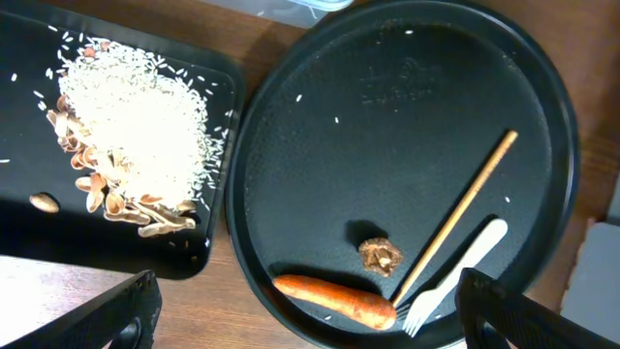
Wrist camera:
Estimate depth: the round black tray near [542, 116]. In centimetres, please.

33.3

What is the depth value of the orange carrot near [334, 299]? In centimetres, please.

31.0

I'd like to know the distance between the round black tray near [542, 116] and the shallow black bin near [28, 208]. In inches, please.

19.9

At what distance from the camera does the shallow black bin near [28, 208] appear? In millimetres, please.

271

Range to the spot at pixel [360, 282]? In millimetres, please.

335

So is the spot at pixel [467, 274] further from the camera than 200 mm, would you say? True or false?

false

